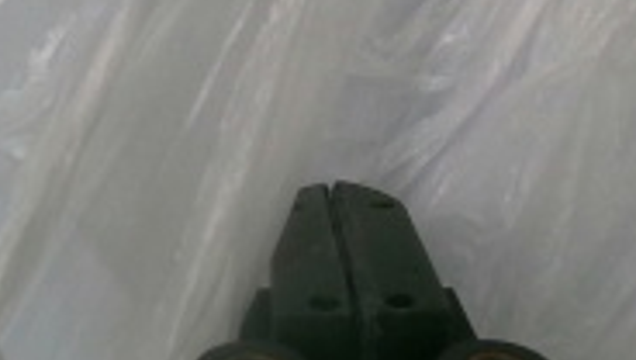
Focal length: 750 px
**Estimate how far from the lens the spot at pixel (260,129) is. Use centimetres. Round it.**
11 cm

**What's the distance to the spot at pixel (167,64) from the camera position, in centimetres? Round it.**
11 cm

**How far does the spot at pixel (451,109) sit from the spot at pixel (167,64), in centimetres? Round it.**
4 cm

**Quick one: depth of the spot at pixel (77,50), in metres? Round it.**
0.11 m

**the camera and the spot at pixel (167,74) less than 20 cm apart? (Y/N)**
Y

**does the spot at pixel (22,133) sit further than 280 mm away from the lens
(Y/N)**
N

